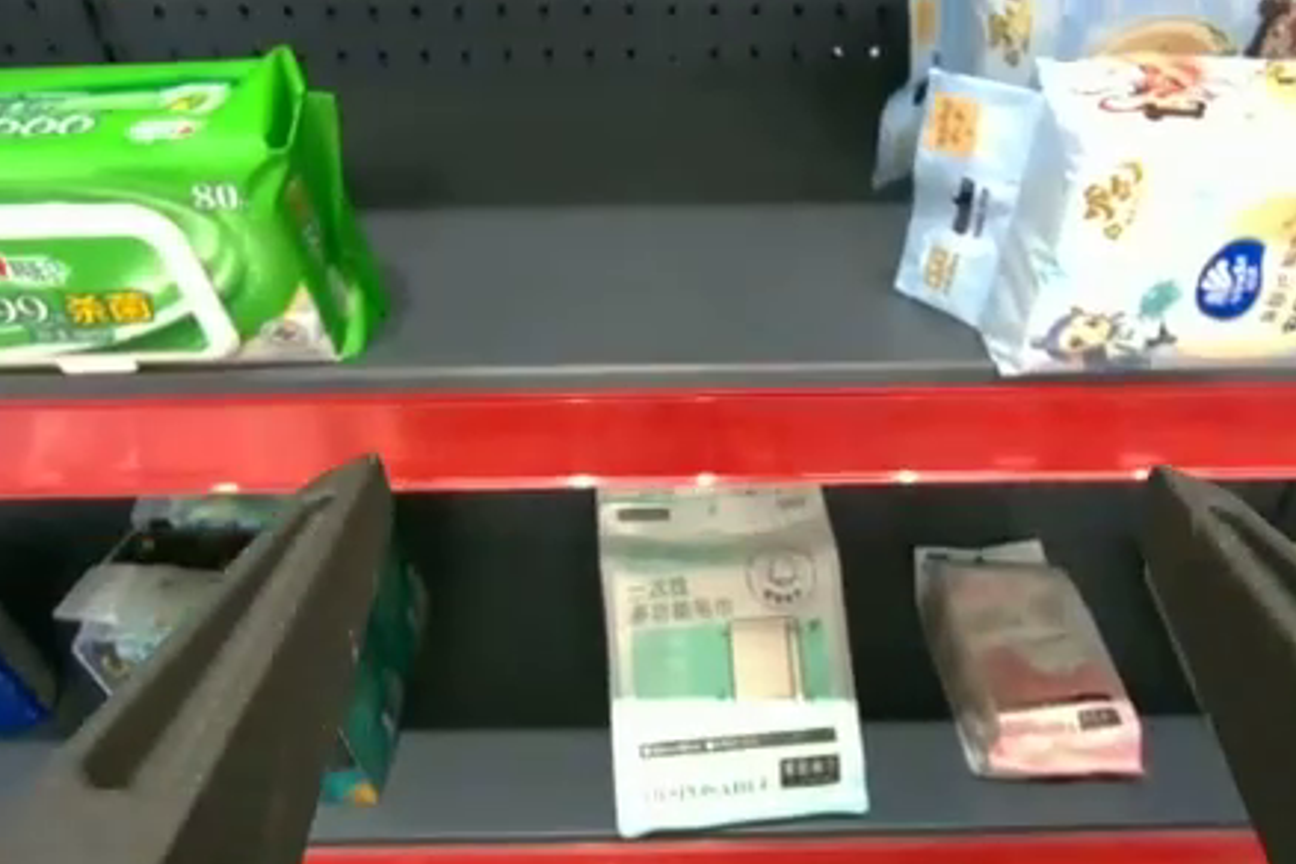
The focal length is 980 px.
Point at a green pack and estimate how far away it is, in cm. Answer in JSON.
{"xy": [48, 211], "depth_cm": 31.8}
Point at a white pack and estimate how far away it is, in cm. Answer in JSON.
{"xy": [1261, 211], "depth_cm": 34.4}
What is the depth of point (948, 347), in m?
0.40
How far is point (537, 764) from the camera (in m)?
0.69
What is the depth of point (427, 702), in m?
0.73
